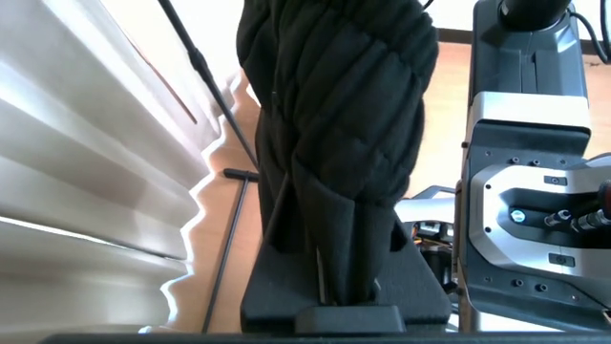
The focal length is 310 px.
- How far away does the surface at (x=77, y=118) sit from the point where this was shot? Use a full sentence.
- The image puts the surface at (x=77, y=118) at a depth of 824 millimetres.
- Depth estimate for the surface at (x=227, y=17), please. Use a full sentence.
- Along the camera's viewing axis, the surface at (x=227, y=17) is 1502 millimetres out.
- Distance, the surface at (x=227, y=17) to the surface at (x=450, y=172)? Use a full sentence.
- The distance separating the surface at (x=227, y=17) and the surface at (x=450, y=172) is roughly 1277 millimetres.
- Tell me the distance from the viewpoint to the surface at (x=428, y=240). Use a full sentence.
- Along the camera's viewing axis, the surface at (x=428, y=240) is 1144 millimetres out.
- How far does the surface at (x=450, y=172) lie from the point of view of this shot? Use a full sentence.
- The range from the camera to the surface at (x=450, y=172) is 1414 millimetres.
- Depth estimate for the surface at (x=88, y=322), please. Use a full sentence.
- The distance from the camera to the surface at (x=88, y=322) is 894 millimetres.
